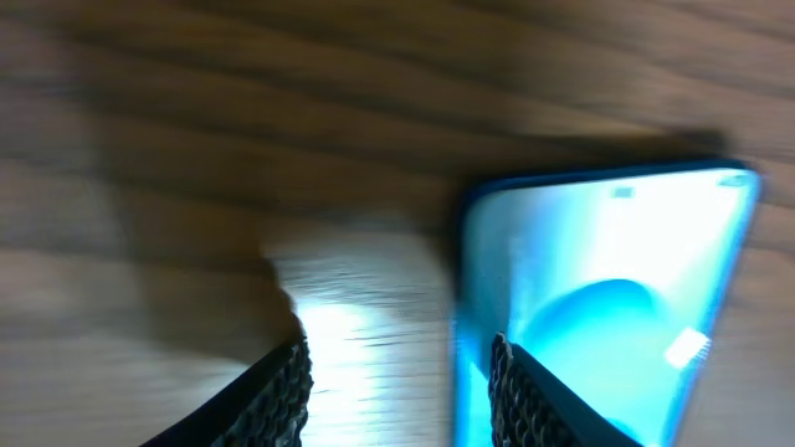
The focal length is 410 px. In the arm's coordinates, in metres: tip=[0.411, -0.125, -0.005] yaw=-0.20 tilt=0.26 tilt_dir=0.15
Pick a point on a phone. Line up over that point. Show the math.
Phone: at (600, 248)
Where the gripper would land: (391, 350)
Error right in the picture ≈ 0.051 m
Error up in the picture ≈ 0.026 m
Picture right, in the arm's axes = (cos(yaw), sin(yaw)) = (cos(-0.20), sin(-0.20)) = (0.980, -0.199)
Picture up, in the arm's axes = (-sin(yaw), cos(yaw)) = (0.199, 0.980)
Move = error right · picture right + error up · picture up = 0.051 · (0.980, -0.199) + 0.026 · (0.199, 0.980) = (0.055, 0.015) m
Target = tip + move = (0.411, -0.125) + (0.055, 0.015) = (0.466, -0.110) m
Length of the move = √(0.055² + 0.015²) = 0.057 m
Lined up to begin with (within 0.02 m)? 0.057 ≥ 0.02, so no
